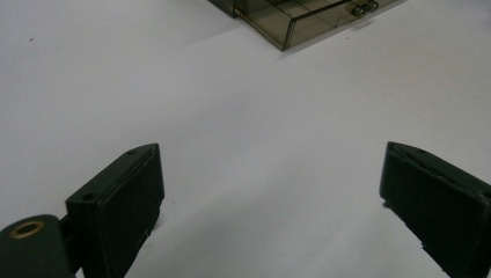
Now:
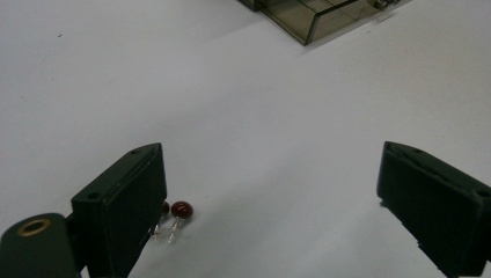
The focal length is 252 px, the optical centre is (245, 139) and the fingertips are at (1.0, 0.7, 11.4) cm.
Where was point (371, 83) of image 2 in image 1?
[348, 88]
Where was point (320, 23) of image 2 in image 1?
[296, 29]
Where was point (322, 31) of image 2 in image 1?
[300, 37]
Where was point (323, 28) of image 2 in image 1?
[301, 34]
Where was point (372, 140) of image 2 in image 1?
[362, 143]
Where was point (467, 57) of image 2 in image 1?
[441, 62]
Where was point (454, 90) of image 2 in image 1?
[429, 94]
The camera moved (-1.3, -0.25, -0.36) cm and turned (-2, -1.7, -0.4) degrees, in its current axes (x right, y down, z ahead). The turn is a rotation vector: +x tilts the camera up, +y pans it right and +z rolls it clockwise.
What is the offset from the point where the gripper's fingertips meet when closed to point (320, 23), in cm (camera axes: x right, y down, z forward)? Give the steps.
In image 1: (296, 29)
Lens distortion: small
With the camera's turn undone = (296, 29) rotated by (2, 1.7, 0.4) degrees = (306, 18)
Parallax in x = 306 - 320 = -14 px
Pixels from centre = 306 - 245 = 61 px
Depth = (focal length * move right - pixels from centre * move ahead) / parallax = (252 * (-1.3) - 61 * (-0.36)) / (-14) = (-327.6 - (-21.96)) / (-14) = -305.64 / (-14) = 21.8 cm
Right of the camera = (x - centre x) * depth / focal length = (320 - 245) * 21.8 / 252 = 6.5 cm
Down from the camera = (y - centre y) * depth / focal length = (23 - 139) * 21.8 / 252 = -10.0 cm
From the fingertips = (right, down, depth) - fingertips = (6.5, -10.0, 21.8) - (1.0, 0.7, 11.4) = (5.5, -10.7, 10.4) cm
If I closed now, would that point be between the fingertips? no
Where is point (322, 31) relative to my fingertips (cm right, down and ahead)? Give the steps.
In image 1: (300, 37)
Lens distortion: small, but the shift is too small to rely on once the turn is undone
Estimated depth: about 23.1 cm
Right of the camera = (x - centre x) * depth / focal length = (322 - 245) * 23.1 / 252 = 7.1 cm
Down from the camera = (y - centre y) * depth / focal length = (31 - 139) * 23.1 / 252 = -9.9 cm
From the fingertips = (right, down, depth) - fingertips = (7.1, -9.9, 23.1) - (1.0, 0.7, 11.4) = (6.1, -10.6, 11.7) cm
If I closed now, would that point be between the fingertips? no
